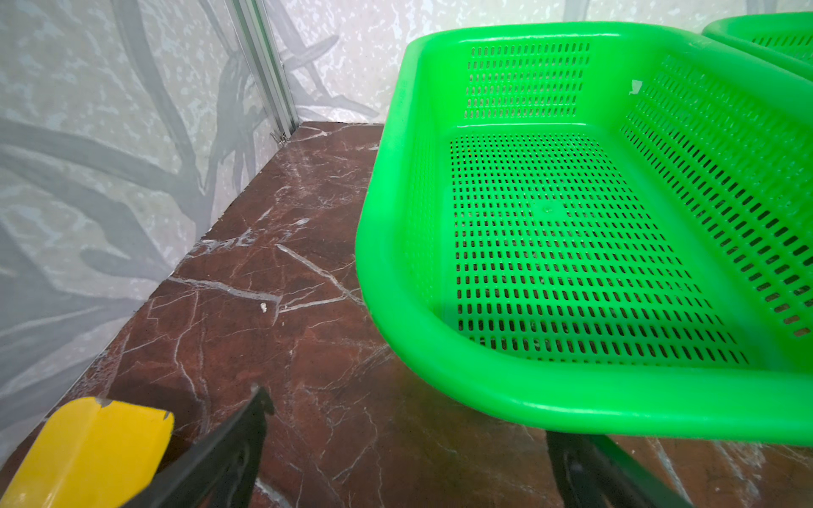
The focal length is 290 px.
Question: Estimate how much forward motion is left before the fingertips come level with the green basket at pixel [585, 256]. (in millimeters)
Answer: 130 millimeters

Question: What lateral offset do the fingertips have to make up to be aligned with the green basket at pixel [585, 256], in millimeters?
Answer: Right 141 millimeters

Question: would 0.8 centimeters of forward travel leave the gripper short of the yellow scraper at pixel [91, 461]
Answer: Yep

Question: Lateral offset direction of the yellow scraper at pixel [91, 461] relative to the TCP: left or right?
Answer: Left

